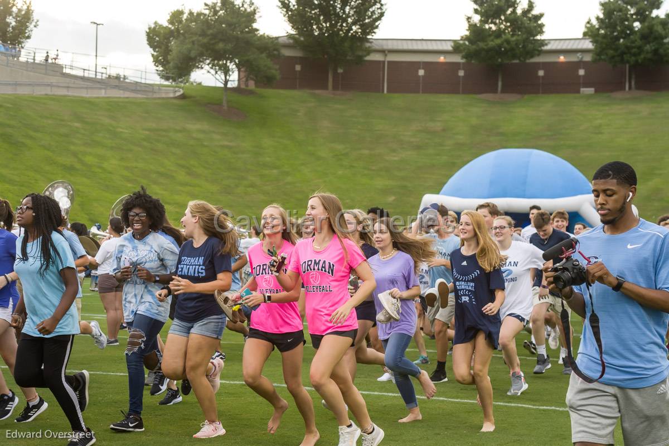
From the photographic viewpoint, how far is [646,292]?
7973 millimetres

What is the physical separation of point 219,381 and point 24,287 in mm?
5050

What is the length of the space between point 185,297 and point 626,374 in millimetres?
6229

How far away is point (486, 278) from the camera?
1498cm

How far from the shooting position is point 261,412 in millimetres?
15750

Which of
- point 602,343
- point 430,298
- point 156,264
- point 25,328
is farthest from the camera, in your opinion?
point 430,298

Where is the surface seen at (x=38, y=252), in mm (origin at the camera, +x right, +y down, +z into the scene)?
(-2454, 241, 12281)

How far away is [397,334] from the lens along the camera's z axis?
1564cm

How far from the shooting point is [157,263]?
1489cm

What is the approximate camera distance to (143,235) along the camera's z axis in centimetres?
1504

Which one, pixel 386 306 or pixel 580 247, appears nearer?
pixel 580 247

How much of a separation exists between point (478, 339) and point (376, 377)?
5792 mm

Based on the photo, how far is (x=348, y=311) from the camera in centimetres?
1184

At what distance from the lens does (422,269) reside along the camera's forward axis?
72.9ft

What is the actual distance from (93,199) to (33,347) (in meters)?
58.2

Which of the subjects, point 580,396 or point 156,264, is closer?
point 580,396

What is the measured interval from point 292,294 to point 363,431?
4.82 feet

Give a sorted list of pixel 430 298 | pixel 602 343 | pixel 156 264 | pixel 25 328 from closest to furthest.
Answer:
1. pixel 602 343
2. pixel 25 328
3. pixel 156 264
4. pixel 430 298

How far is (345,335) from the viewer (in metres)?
12.2

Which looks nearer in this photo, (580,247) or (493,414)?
(580,247)

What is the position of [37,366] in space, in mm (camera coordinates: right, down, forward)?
(-2422, 1169, 12078)

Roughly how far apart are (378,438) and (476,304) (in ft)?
9.30

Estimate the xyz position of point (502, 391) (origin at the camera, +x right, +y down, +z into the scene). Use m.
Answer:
(2.11, 2.11, 18.61)
